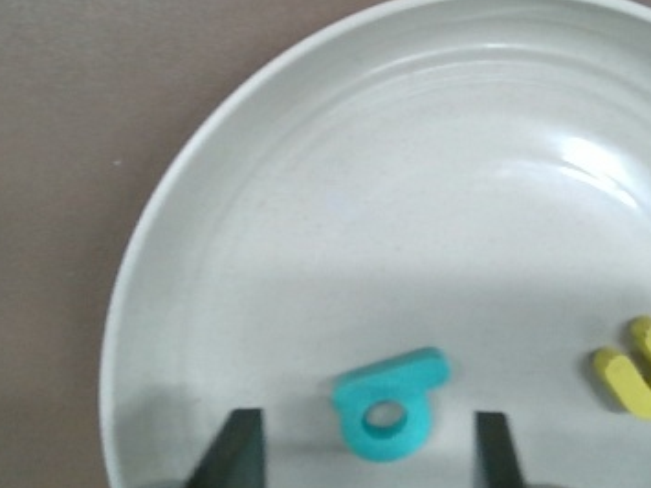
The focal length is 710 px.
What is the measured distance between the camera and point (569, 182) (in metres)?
0.188

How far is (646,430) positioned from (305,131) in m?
0.129

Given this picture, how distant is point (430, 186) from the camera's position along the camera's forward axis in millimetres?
188

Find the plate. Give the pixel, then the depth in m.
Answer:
(470, 171), 0.188 m

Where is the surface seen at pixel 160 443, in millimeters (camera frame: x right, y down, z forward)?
(-41, 50, 189)

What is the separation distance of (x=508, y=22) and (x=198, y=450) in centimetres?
13.7

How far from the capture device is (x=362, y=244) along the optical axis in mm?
191

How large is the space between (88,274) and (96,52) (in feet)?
0.190

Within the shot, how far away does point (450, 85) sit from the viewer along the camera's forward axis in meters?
0.181

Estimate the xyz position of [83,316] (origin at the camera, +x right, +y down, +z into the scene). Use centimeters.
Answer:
(-6.3, 1.9, 19.8)

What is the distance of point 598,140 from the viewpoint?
0.606ft

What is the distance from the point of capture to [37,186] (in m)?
0.193

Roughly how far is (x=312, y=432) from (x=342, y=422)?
11 mm

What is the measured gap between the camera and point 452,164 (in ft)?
0.614

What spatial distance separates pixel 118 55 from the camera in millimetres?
188

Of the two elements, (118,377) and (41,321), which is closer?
(118,377)
